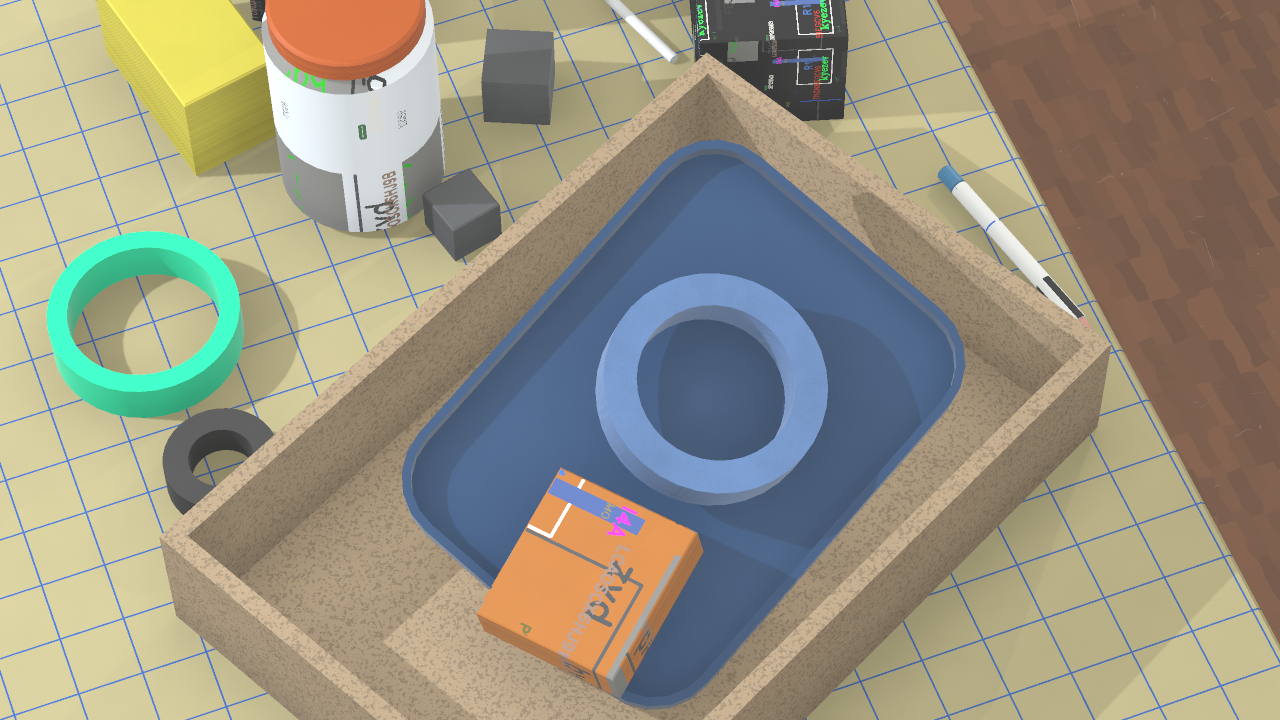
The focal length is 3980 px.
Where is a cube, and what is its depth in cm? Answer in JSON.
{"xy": [518, 76], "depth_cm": 204.3}
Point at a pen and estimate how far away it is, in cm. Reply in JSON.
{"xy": [1008, 242], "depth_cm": 201.6}
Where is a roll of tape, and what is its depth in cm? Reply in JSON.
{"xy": [130, 263], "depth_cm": 200.9}
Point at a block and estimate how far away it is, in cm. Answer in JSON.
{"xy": [193, 73], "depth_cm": 201.2}
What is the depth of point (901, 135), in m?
2.06
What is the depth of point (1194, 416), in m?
2.69
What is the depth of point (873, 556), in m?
1.84
